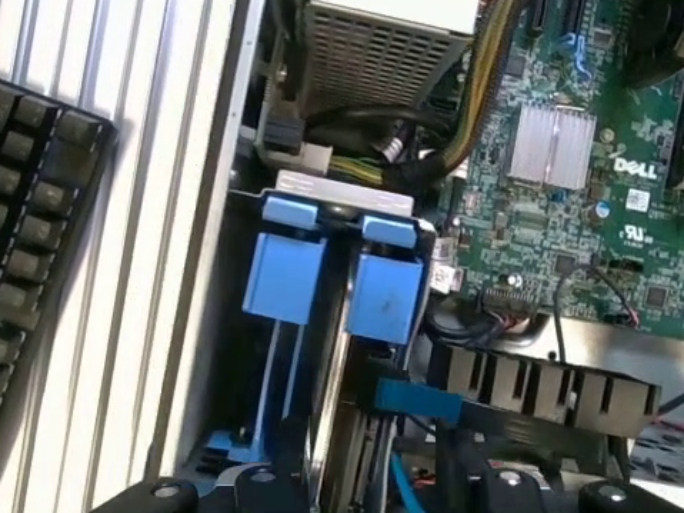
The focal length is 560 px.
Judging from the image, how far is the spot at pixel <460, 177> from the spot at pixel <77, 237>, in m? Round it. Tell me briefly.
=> ~0.22 meters
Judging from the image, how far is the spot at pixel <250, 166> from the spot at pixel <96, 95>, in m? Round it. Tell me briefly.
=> ~0.19 meters
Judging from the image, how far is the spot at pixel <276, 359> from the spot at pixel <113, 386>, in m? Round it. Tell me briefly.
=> ~0.18 meters
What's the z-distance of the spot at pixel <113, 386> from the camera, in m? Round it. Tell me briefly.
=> About 0.34 meters.
